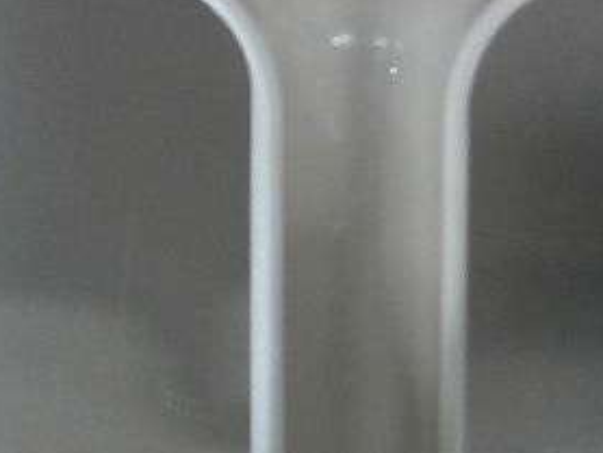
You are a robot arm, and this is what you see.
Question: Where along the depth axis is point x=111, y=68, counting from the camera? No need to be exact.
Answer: Around 8 in.

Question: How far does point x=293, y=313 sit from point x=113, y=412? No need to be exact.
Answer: Around 4 in.

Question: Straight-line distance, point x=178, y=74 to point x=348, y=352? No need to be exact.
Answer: Around 3 in.

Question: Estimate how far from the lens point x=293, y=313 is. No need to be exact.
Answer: Around 6 in.

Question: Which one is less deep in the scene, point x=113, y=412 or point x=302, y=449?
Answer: Point x=302, y=449.

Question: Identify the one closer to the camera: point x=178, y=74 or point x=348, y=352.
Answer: Point x=348, y=352.

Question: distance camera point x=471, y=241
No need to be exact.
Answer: Around 9 in.

